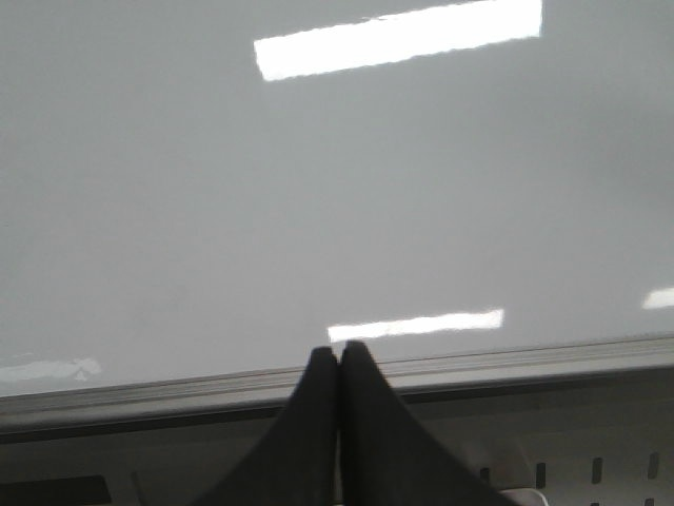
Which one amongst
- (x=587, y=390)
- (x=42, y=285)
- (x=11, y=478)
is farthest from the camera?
(x=11, y=478)

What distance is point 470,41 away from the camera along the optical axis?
32.5cm

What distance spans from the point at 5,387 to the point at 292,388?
179 mm

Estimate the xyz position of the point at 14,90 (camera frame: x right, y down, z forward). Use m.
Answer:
(-0.224, -0.104, 0.355)

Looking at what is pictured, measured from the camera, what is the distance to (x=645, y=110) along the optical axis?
313 mm

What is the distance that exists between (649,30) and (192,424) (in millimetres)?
367

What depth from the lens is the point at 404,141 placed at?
323 millimetres

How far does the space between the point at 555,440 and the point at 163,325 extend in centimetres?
27.5

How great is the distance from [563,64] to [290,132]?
174mm

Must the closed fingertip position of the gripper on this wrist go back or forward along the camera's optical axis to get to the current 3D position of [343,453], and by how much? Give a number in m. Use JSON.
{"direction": "back", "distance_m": 0.022}

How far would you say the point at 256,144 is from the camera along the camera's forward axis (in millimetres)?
333

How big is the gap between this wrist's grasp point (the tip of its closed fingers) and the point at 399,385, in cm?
19.2

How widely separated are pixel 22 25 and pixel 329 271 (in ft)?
0.894

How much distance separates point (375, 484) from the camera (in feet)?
0.214

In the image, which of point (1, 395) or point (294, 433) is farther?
point (1, 395)

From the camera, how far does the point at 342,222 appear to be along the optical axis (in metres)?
0.320

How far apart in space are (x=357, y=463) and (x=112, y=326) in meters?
0.288

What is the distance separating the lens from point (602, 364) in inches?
11.56

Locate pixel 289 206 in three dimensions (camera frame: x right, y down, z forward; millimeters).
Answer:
(-33, -23, 325)

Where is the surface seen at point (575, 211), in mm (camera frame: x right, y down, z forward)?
(140, -18, 310)

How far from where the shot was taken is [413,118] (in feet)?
1.064

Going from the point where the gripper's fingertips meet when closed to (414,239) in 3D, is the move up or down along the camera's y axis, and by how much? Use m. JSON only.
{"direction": "up", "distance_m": 0.033}

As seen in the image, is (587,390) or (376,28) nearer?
(587,390)

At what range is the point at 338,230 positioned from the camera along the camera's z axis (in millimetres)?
320

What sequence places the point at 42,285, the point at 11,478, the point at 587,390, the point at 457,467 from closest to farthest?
1. the point at 457,467
2. the point at 587,390
3. the point at 42,285
4. the point at 11,478

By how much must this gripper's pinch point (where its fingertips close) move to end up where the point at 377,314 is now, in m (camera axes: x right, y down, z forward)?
(0.021, 0.012, 0.194)
